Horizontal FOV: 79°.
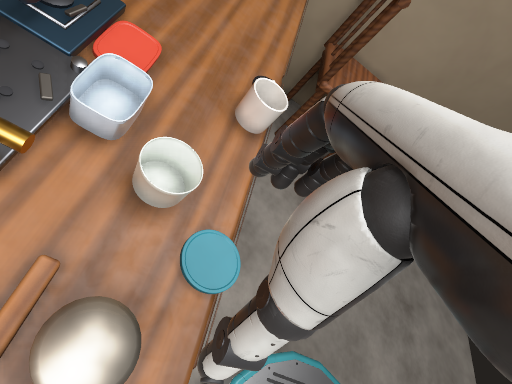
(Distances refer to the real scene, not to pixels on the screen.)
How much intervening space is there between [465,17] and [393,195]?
2042 millimetres

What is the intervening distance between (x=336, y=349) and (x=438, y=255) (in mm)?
1641

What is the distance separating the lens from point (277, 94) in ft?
2.251

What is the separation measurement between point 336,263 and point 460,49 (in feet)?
6.975

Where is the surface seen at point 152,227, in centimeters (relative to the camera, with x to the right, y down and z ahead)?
(-16.0, 5.5, 48.3)

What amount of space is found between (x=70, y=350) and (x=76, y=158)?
29.4cm

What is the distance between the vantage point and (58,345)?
0.864 feet

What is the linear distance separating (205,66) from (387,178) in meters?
0.690

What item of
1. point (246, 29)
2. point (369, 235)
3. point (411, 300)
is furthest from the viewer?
point (411, 300)

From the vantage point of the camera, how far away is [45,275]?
36.6cm

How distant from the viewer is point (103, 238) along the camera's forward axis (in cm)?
43.8

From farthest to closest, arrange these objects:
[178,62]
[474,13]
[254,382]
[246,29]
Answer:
1. [474,13]
2. [254,382]
3. [246,29]
4. [178,62]

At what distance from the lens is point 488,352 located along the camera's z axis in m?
0.076

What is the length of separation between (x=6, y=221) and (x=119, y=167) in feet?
0.530

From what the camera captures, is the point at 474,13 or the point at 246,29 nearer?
the point at 246,29

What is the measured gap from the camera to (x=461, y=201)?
7.8 cm

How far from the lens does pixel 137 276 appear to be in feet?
1.445

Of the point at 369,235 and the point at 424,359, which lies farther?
the point at 424,359

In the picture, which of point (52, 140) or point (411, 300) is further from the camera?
point (411, 300)

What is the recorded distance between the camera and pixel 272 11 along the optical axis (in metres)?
0.997

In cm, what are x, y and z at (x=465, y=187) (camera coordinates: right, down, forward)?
(5.3, -0.1, 7.8)

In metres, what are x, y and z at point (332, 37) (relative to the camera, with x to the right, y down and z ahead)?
(0.440, -0.889, 1.797)

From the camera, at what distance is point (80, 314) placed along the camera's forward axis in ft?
0.922
